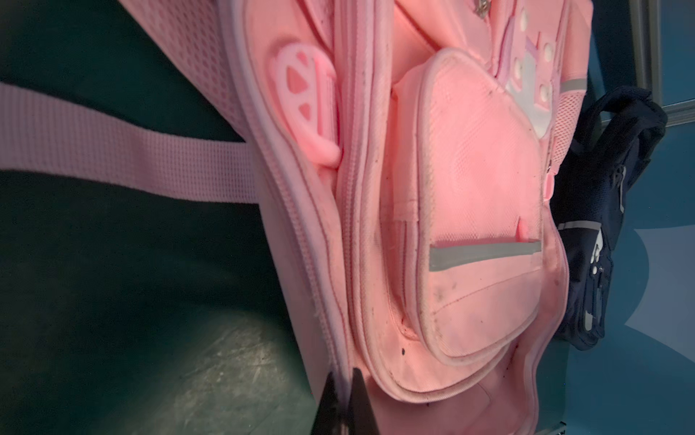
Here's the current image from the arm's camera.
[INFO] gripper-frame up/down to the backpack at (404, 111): Up: 8.3 cm.
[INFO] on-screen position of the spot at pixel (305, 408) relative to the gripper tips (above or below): Below.
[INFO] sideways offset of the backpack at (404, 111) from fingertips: Right: 2.7 cm.
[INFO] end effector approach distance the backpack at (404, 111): 5.8 cm.
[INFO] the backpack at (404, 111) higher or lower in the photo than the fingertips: Higher.
